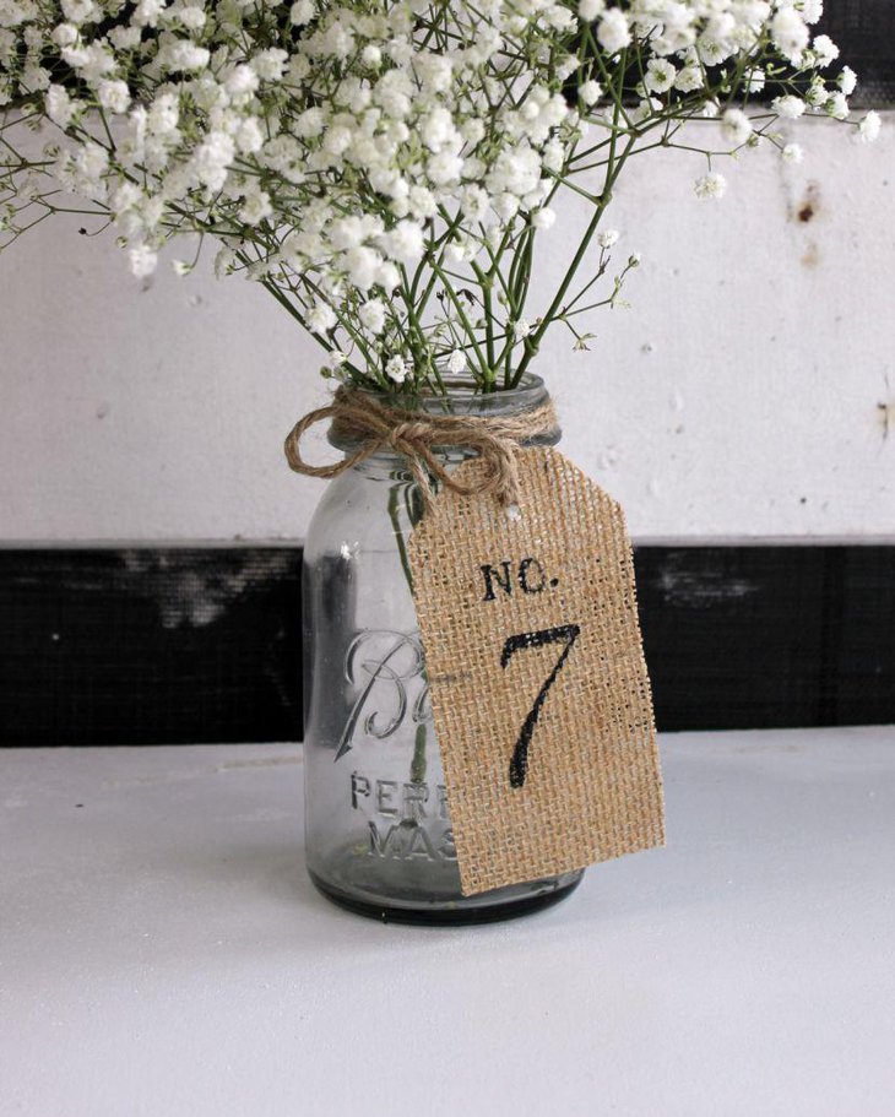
The estimated depth of the burlap tag at (537, 677) from the camera is 656 millimetres.
The estimated depth of the glass mason jar at (384, 699) from the camera is 692 millimetres.
To grasp the burlap tag at (537, 677), the gripper must open about 66 millimetres.
At full length, the glass mason jar at (384, 699) measures close to 170 millimetres.
The overall length of the burlap tag at (537, 677) works out to 131 millimetres.
